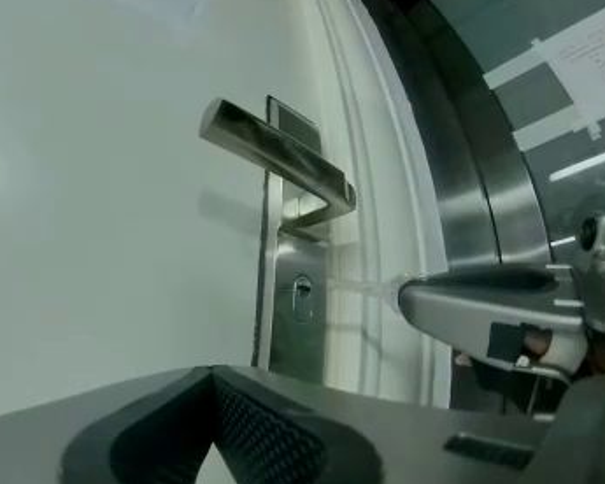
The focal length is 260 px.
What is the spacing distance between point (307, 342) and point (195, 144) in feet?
0.586

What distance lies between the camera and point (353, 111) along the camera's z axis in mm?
327

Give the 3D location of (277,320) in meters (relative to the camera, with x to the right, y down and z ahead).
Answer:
(-0.016, 0.057, 0.190)

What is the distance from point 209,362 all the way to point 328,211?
0.140 metres

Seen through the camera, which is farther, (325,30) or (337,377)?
(325,30)

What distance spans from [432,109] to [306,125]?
1.457 ft

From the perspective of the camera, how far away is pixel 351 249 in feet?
0.844

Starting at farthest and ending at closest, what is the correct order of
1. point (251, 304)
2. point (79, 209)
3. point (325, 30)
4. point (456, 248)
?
point (456, 248)
point (325, 30)
point (251, 304)
point (79, 209)

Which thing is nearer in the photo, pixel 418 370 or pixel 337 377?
pixel 337 377

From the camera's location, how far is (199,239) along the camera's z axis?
0.557ft

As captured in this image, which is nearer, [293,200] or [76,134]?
[76,134]

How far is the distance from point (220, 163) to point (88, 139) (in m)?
0.100

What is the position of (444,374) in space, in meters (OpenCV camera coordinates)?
(0.177, 0.154, 0.306)

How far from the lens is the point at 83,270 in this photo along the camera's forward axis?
11.0 cm

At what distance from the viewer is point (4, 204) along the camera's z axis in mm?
82

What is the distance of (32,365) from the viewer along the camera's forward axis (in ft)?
0.262

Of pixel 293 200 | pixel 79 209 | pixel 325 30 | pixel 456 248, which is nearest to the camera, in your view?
pixel 79 209

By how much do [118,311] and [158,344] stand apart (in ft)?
0.105

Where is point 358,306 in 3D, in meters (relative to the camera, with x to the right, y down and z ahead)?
(0.051, 0.056, 0.243)

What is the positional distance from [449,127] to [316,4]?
14.15 inches

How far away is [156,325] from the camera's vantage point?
5.36 inches

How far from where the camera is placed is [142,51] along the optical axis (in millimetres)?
166

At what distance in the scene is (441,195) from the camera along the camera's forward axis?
1.680 feet
